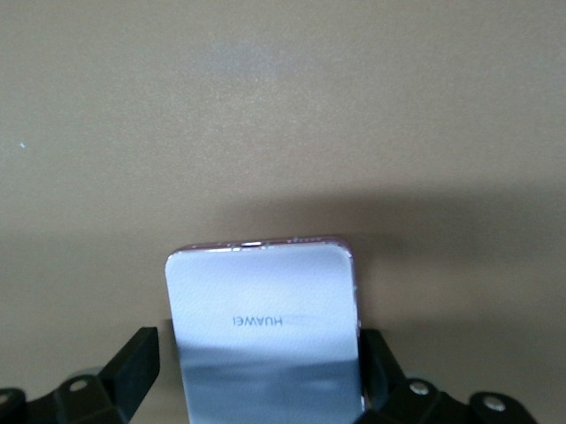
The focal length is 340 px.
| left-right and up-down from the gripper axis to the phone | Right: 0.3 centimetres, then up: 2.7 centimetres |
